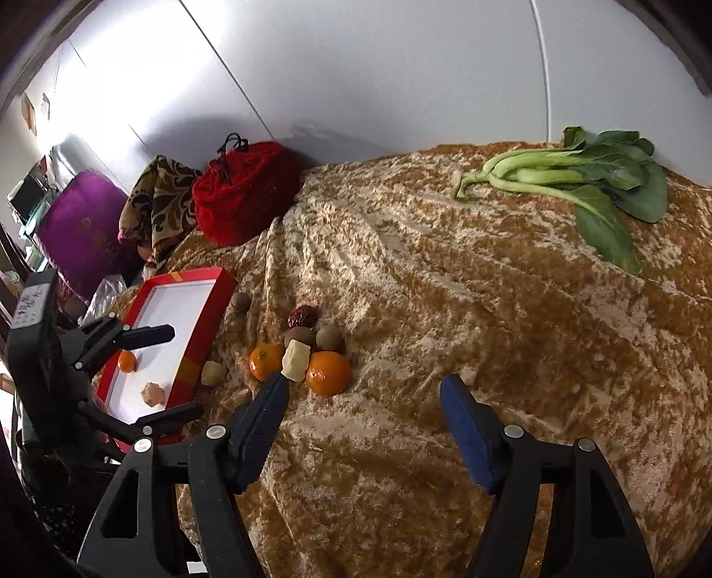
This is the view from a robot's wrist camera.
depth from camera for point <314, 475>
A rough figure will do. Reply in plain English.

17 centimeters, roughly.

Guess how far point <455, 249> is from the lens. A rough figure will do. Reply in plain English.

About 21 centimeters.

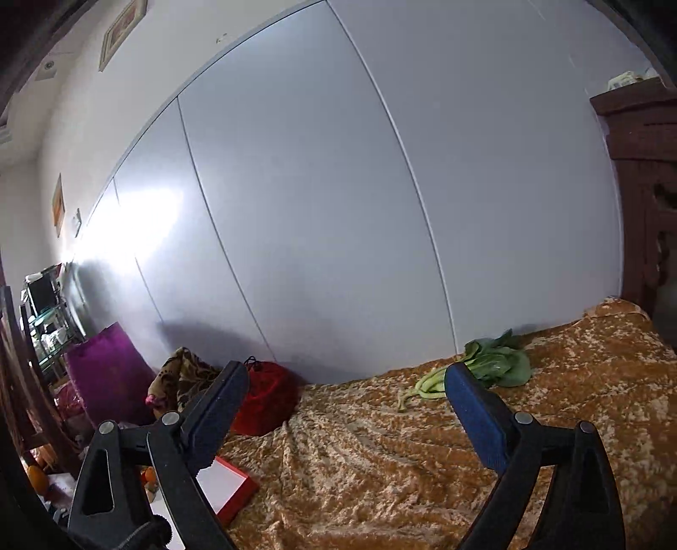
depth from camera for point <498, 392>
A rough figure will do. Reply in plain English.

33 centimeters, roughly.

Guess how far point <486, 290> is from the lens. A rough figure will do. Reply in plain English.

About 40 centimeters.

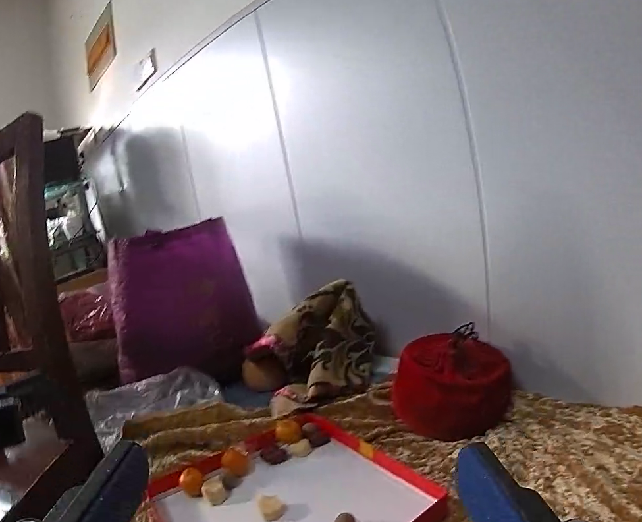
depth from camera for point <60, 258>
A rough figure will do. Reply in plain English.

131 centimeters, roughly.

Guess how far point <187, 443> is from the lens. A rough figure will do. Reply in plain English.

About 51 centimeters.

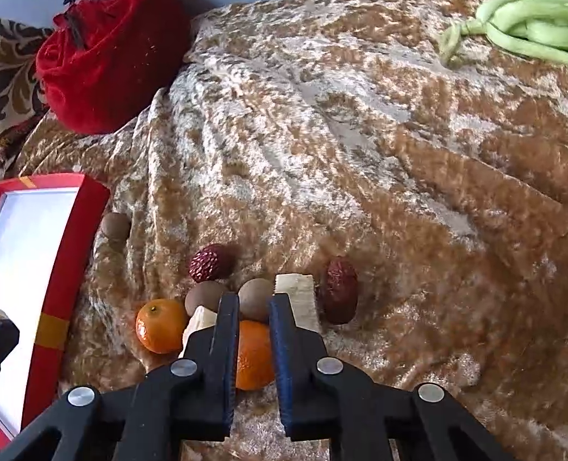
depth from camera for point <35, 40>
A rough figure will do. Reply in plain English.

32 centimeters, roughly.

Guess how far point <387, 186> is from the lens. A rough figure will do. Reply in plain English.

About 15 centimeters.

